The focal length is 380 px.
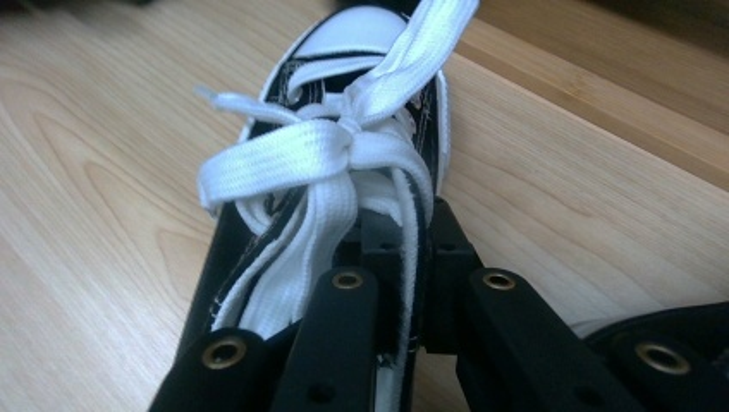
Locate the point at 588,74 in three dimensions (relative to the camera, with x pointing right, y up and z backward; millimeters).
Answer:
(117, 68, -194)

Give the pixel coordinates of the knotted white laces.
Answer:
[327, 143]

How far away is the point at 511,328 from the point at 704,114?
20.6 cm

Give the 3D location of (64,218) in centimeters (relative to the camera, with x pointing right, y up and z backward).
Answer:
(-14.0, -0.6, -17.3)

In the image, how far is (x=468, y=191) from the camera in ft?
0.576

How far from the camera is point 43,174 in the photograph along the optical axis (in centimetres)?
18.5

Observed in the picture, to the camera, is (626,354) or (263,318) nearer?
(626,354)

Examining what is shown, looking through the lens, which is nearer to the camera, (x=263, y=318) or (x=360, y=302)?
(x=360, y=302)

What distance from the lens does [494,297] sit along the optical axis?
0.067 meters

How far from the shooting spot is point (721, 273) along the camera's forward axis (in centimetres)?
15.6

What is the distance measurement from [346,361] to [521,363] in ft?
0.081

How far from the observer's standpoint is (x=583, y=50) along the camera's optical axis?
0.687ft

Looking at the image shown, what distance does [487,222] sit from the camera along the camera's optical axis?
16.9 centimetres

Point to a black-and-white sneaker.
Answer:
(344,172)

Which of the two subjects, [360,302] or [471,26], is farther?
[471,26]

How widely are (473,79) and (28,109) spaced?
0.245 metres

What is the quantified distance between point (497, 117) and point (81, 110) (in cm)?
22.4

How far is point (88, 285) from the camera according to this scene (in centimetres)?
15.9

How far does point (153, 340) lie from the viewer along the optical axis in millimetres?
148
